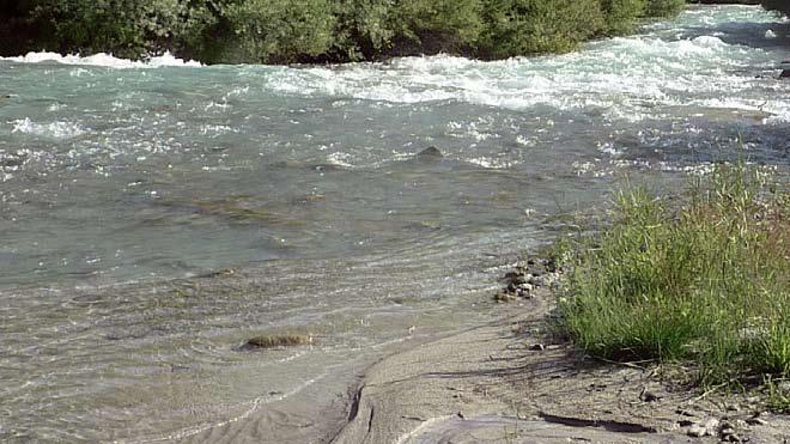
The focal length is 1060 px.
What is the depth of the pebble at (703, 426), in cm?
571.1
